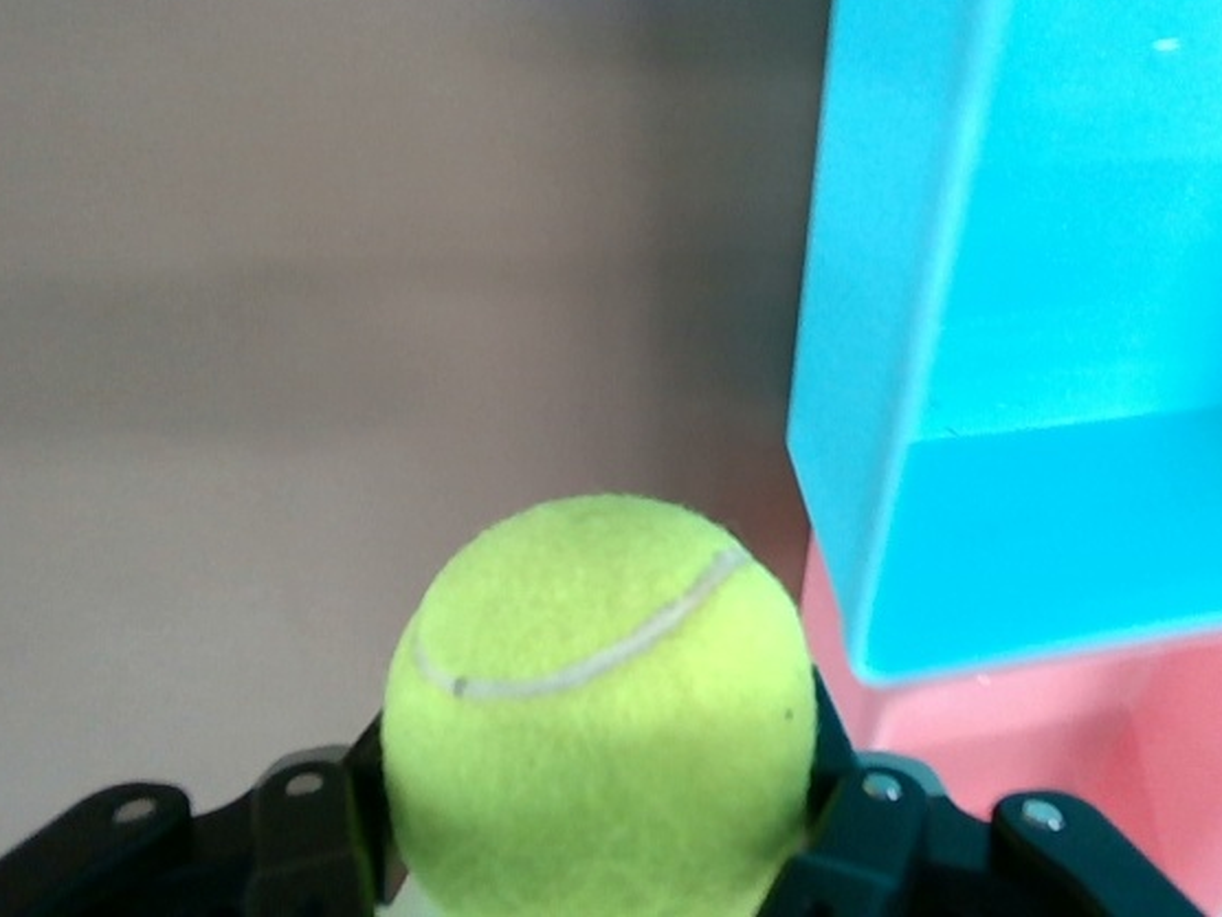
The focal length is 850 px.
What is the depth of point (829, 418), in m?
0.26
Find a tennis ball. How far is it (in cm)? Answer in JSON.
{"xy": [598, 709], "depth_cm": 11.6}
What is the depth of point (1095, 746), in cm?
51.0
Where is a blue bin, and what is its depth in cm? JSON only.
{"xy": [1082, 427], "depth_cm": 34.4}
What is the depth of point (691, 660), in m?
0.12
